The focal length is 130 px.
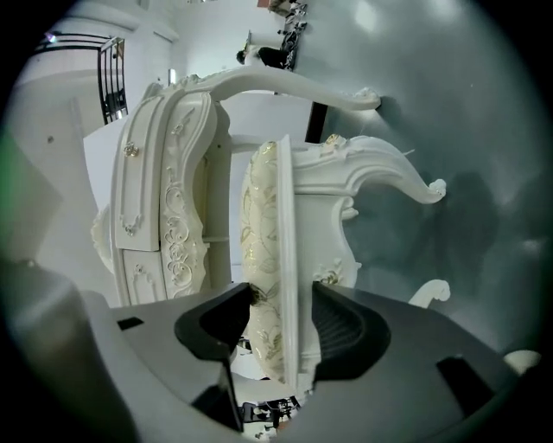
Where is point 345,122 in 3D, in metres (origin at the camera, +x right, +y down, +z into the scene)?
(0.313, -0.459, 0.492)

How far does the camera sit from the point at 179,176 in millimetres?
212

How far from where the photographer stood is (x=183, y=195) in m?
0.217

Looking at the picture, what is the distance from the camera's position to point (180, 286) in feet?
0.673

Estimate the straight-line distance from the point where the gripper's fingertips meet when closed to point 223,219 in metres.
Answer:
0.492

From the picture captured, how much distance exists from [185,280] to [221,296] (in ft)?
0.713

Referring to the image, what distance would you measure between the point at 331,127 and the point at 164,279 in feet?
3.008

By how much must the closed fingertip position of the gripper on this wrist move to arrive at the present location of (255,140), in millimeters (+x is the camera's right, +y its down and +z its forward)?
(-106, -439, 467)

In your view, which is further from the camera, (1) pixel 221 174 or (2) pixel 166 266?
(1) pixel 221 174

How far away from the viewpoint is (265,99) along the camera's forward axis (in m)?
0.600

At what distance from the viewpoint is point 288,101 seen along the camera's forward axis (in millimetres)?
623

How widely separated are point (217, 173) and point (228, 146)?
5.96 inches

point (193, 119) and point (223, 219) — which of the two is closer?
point (193, 119)

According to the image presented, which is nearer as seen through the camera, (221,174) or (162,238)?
(162,238)

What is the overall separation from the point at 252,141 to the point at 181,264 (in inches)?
23.30

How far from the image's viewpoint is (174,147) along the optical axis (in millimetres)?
202

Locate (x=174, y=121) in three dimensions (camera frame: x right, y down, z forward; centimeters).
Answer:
(-21.9, -20.7, 19.1)

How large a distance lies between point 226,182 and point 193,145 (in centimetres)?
35.0

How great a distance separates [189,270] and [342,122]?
802 mm

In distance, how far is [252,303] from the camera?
0.302 ft

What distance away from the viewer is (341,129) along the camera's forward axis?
52.3 centimetres

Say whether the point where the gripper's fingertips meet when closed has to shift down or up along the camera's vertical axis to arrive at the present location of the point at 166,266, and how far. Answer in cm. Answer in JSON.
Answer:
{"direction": "down", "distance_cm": 3.9}

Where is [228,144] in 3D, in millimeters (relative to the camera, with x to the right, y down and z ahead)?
(-233, -354, 538)

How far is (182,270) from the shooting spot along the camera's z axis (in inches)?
8.23
